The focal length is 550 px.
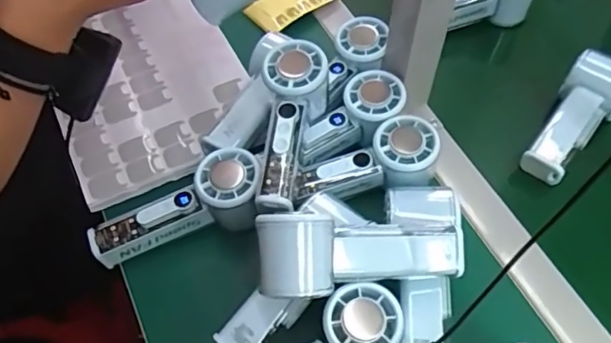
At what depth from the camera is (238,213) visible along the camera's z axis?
457 millimetres

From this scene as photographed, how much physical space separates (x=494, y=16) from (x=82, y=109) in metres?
0.472

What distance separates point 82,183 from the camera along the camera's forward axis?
0.521 metres

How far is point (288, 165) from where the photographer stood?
447mm

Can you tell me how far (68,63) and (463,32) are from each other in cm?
45.6

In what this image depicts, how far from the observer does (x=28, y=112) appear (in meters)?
0.397

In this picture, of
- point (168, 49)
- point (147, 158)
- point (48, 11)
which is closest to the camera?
point (48, 11)

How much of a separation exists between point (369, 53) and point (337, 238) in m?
0.223

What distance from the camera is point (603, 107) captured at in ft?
1.762

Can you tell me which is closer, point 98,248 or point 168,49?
point 98,248

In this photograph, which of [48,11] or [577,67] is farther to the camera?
[577,67]

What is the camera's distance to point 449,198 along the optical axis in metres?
0.464

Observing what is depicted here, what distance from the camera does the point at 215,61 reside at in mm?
602

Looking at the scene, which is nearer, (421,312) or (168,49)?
(421,312)

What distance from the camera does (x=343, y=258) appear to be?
0.401 metres

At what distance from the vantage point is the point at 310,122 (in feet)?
1.668

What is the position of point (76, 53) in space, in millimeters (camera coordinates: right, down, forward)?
(-174, -90, 417)

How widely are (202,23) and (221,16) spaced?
0.063m

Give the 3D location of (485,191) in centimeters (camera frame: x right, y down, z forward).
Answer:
(17.2, 1.9, 52.3)

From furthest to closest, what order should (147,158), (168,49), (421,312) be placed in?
(168,49)
(147,158)
(421,312)

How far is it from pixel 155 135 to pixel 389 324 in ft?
0.976

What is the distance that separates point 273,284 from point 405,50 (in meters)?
0.259

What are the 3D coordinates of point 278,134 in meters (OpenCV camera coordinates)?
(-0.023, -0.031, 0.455)
